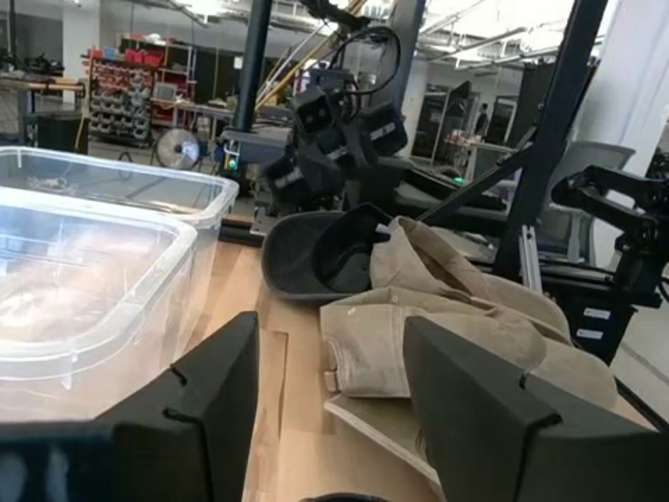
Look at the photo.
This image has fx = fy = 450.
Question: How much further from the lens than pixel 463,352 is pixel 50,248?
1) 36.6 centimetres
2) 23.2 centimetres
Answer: 2

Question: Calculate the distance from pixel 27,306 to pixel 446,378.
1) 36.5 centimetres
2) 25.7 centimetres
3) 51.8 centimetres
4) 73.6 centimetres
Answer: 1

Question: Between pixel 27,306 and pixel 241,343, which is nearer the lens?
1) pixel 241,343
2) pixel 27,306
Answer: 1

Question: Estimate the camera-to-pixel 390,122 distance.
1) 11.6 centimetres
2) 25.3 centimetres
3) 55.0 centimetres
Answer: 3

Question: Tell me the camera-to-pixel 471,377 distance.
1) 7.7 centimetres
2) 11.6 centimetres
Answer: 1

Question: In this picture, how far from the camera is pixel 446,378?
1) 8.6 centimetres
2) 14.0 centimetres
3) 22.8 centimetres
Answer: 1

